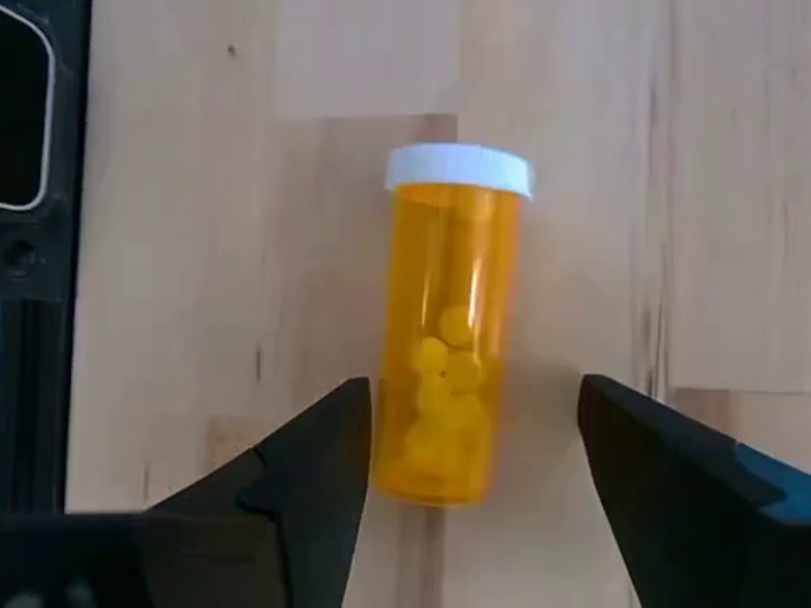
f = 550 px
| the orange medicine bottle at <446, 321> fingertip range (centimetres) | 2 |
